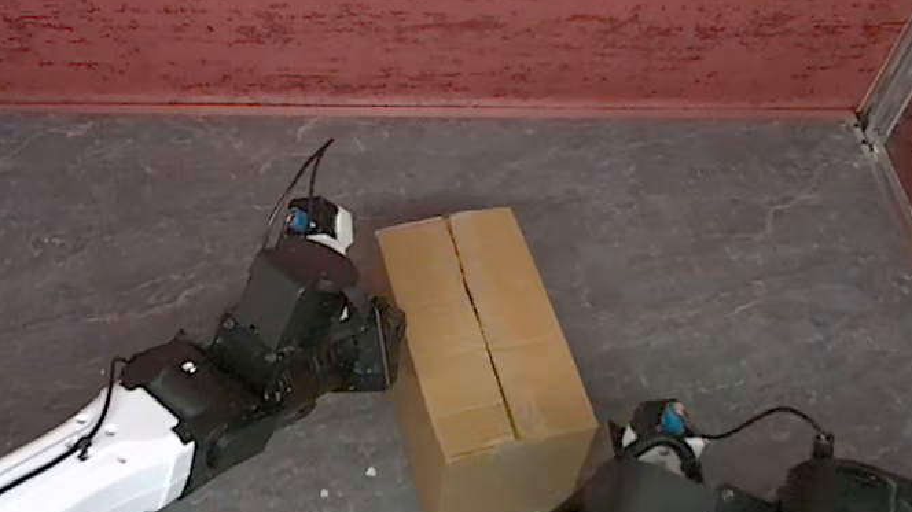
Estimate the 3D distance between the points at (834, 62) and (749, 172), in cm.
17.7
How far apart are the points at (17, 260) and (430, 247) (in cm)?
47.8
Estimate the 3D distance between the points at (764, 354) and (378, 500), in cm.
42.6
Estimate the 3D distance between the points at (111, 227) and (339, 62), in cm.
33.3
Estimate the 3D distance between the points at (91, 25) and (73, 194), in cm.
19.9
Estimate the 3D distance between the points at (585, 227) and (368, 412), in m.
0.340
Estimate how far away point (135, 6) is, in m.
1.144
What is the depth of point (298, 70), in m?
1.220
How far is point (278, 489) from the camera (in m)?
0.926
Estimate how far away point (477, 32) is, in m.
1.165
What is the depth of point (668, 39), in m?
1.179
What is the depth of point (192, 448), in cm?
56.3
